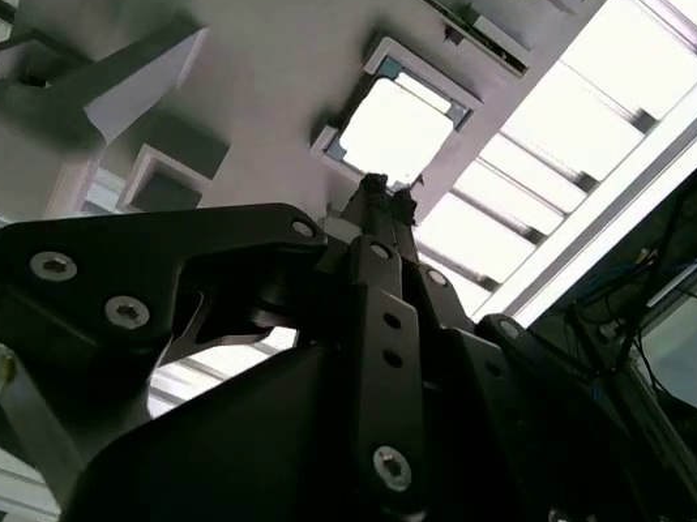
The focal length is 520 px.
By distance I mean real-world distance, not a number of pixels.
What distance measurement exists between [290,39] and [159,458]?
0.214m

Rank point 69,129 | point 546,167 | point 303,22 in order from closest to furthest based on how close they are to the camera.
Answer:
point 69,129
point 303,22
point 546,167

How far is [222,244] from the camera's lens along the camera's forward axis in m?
0.098

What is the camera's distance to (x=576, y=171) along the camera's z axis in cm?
27.8

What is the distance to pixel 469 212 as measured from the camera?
29.0cm

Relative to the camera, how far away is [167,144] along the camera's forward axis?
0.234 metres

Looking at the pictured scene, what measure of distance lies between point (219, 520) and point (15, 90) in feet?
0.364

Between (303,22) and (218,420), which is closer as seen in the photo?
(218,420)

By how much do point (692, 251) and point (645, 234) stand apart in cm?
10.2

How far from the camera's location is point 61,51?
0.229m

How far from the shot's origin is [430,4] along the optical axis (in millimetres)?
211

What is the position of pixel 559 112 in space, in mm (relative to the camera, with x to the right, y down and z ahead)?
(105, -74, 259)

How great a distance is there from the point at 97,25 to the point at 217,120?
0.067m

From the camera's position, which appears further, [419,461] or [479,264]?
[479,264]

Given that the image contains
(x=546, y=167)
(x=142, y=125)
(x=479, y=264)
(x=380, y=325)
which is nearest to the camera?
(x=380, y=325)

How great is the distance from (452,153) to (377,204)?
0.396 ft

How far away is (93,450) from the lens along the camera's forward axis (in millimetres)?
63

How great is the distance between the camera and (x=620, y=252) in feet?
4.175

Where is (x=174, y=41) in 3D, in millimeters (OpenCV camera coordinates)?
(-69, -87, 200)

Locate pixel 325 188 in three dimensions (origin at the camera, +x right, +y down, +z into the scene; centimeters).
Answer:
(-1.2, -3.8, 27.4)

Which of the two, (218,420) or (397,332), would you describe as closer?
(218,420)

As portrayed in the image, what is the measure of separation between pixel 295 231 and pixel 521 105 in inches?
7.35

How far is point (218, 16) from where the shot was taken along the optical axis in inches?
8.95
